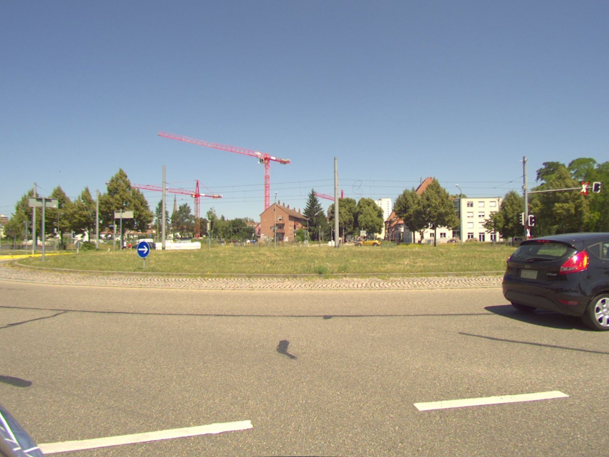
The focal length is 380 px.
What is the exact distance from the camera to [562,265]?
221 inches

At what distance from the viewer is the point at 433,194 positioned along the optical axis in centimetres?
6713

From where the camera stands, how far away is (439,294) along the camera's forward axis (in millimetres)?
8944

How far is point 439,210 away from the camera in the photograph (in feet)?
219

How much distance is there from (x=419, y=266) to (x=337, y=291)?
17.8ft

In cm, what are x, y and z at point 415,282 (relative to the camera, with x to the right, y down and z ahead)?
(310, 147, 1068)

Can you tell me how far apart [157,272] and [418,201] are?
205 ft

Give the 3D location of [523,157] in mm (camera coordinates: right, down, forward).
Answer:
(20731, -6474, 36050)

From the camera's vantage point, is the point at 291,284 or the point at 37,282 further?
the point at 37,282

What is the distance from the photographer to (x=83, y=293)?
9.69m

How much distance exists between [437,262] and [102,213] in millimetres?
68534

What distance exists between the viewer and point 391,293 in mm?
9271

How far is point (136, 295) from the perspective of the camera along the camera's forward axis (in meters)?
9.36

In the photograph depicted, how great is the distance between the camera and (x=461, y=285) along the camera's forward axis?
10072mm

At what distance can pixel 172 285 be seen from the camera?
10.7 meters

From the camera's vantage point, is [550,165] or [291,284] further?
[550,165]

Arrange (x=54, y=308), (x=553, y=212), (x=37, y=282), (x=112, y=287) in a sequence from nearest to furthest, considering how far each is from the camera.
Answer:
(x=54, y=308)
(x=112, y=287)
(x=37, y=282)
(x=553, y=212)

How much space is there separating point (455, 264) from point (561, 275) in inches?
370

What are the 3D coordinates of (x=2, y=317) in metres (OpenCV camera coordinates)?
(-5.45, 1.55, 6.82)

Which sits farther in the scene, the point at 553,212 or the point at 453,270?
the point at 553,212

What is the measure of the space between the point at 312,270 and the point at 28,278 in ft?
32.2

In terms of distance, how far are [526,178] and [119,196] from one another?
215 ft

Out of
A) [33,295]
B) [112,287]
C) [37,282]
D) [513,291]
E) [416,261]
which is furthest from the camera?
[416,261]
